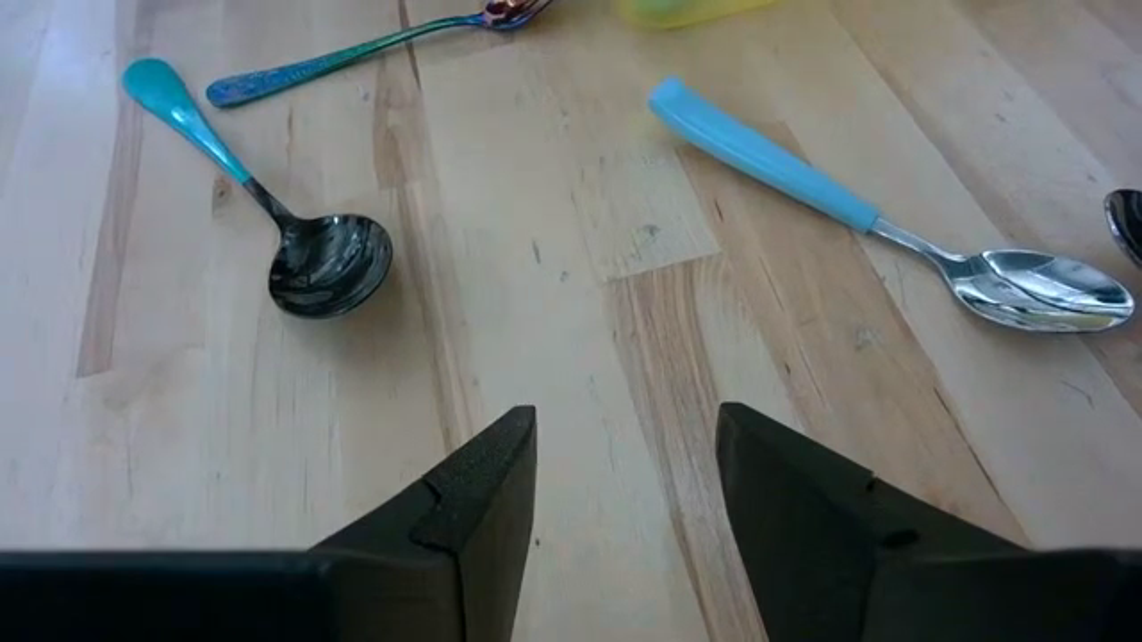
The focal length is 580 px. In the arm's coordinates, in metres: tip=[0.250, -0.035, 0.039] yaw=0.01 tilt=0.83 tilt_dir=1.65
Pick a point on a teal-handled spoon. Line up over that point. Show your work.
Teal-handled spoon: pixel (286, 225)
Where the gripper would land: (631, 490)
Error right in the picture ≈ -0.118 m
Error up in the picture ≈ 0.094 m
Picture right, in the arm's axes = (cos(yaw), sin(yaw)) = (cos(0.01), sin(0.01)) = (1.000, 0.010)
Picture up, in the arm's axes = (-sin(yaw), cos(yaw)) = (-0.010, 1.000)
Move = error right × picture right + error up × picture up = -0.118 × (1.000, 0.010) + 0.094 × (-0.010, 1.000) = (-0.119, 0.093) m
New position = tip + move = (0.250, -0.035) + (-0.119, 0.093) = (0.131, 0.058) m
Length of the move = √((-0.119)² + 0.093²) = 0.151 m
Already lined up (within 0.02 m)? 0.151 ≥ 0.02, so no
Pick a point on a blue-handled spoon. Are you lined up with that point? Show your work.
Blue-handled spoon: pixel (814, 186)
Where the gripper would land: (631, 490)
Error right in the picture ≈ 0.065 m
Error up in the picture ≈ 0.095 m
Picture right, in the arm's axes = (cos(yaw), sin(yaw)) = (cos(0.01), sin(0.01)) = (1.000, 0.010)
Picture up, in the arm's axes = (-sin(yaw), cos(yaw)) = (-0.010, 1.000)
Move = error right × picture right + error up × picture up = 0.065 × (1.000, 0.010) + 0.095 × (-0.010, 1.000) = (0.064, 0.096) m
New position = tip + move = (0.250, -0.035) + (0.064, 0.096) = (0.314, 0.061) m
Length of the move = √(0.064² + 0.096²) = 0.115 m
Lined up (within 0.02 m)? 0.115 ≥ 0.02, so no
